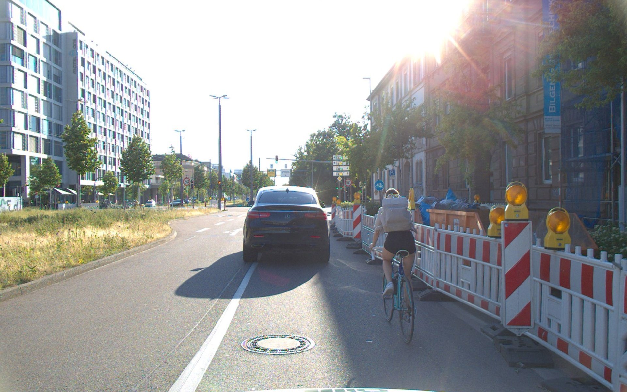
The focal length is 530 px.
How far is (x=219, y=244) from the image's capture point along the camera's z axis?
1659 cm

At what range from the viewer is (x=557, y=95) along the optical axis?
15778mm

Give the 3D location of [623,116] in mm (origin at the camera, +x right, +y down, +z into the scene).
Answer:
(6053, -1444, 10470)

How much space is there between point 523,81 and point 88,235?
1725 centimetres

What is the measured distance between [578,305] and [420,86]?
35.6m

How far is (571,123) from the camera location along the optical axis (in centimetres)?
1527

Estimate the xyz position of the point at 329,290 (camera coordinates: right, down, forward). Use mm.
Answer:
(168, 1524, 8634)

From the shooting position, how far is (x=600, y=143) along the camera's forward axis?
45.1 ft

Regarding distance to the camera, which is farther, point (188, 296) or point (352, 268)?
point (352, 268)

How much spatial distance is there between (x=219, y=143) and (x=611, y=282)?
57373 mm

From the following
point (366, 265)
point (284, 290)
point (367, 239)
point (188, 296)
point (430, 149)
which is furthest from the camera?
point (430, 149)

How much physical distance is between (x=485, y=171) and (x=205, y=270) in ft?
65.7

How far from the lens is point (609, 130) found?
13.5 metres

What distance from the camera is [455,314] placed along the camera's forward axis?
7097 millimetres

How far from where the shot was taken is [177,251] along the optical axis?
1430 cm

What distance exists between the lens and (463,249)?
7.26 m

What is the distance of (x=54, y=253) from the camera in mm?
11379

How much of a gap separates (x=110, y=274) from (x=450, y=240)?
638cm

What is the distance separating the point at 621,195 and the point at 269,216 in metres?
7.21

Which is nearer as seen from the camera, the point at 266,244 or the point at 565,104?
the point at 266,244

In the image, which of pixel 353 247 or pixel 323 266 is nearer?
pixel 323 266

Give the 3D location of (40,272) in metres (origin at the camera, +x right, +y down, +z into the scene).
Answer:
(-5.07, 1.38, 9.61)

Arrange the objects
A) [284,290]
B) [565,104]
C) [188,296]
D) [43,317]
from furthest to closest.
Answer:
[565,104], [284,290], [188,296], [43,317]
